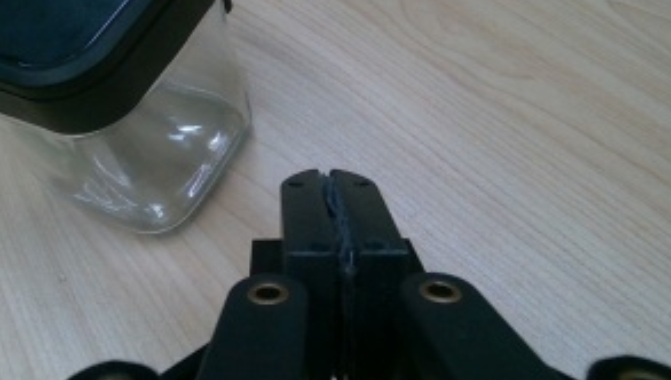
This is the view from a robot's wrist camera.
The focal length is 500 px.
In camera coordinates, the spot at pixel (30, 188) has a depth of 196 millimeters.
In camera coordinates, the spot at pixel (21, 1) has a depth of 119 millimeters.
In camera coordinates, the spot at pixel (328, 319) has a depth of 79 millimeters.
